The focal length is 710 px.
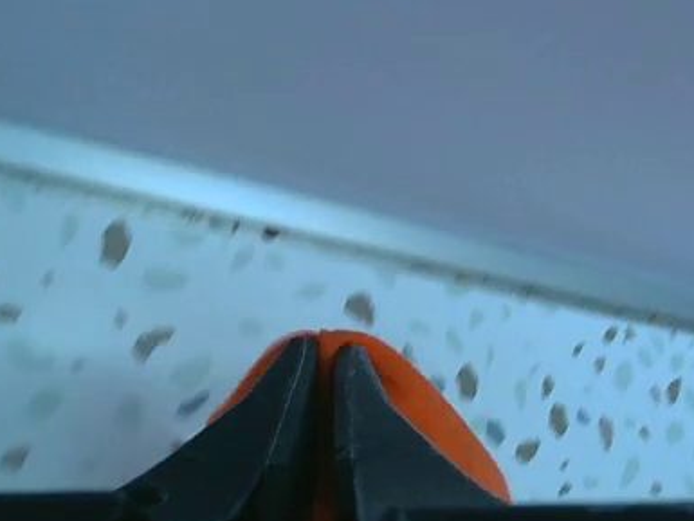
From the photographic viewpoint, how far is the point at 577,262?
17.87 inches

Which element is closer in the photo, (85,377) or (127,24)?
(127,24)

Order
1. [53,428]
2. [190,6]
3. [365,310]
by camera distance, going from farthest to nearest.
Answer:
[365,310], [53,428], [190,6]

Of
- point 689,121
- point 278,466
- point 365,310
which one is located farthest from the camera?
point 365,310

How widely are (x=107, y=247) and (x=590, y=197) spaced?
22.8cm

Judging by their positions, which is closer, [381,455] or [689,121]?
[381,455]

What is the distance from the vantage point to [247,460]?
8.5 centimetres

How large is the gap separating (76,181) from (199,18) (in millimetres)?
130

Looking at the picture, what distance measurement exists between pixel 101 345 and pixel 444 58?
0.619 feet

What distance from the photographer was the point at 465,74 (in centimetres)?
23.6

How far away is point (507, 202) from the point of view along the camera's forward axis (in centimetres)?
35.6

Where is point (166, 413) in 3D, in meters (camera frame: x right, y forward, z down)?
(-0.079, 0.314, 0.067)

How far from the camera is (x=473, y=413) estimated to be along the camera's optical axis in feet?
1.286

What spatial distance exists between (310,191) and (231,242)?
5.0cm

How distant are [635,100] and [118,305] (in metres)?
0.228

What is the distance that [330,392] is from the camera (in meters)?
0.118

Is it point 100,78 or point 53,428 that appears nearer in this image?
point 100,78

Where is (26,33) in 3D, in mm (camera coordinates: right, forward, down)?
(-107, 233, -76)

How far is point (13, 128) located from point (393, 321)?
20.6 centimetres

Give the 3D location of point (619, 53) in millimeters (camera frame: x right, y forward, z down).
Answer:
(87, 220, -66)

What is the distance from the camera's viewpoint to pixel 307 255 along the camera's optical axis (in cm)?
36.2

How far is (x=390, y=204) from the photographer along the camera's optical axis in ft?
1.215

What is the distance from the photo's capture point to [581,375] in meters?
0.437
